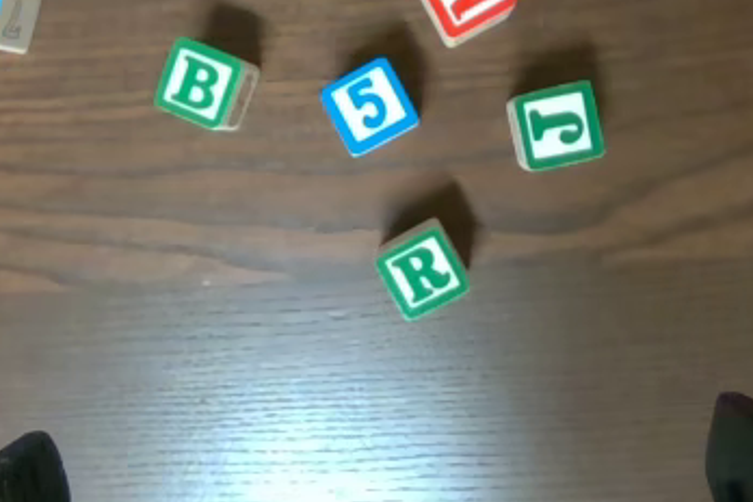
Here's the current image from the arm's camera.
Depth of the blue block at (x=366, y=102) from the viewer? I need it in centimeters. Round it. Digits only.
28
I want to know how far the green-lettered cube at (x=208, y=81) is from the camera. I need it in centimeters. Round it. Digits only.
28
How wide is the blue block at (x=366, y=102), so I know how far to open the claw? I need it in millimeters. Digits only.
31
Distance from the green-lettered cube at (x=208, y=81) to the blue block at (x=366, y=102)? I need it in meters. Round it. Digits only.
0.06
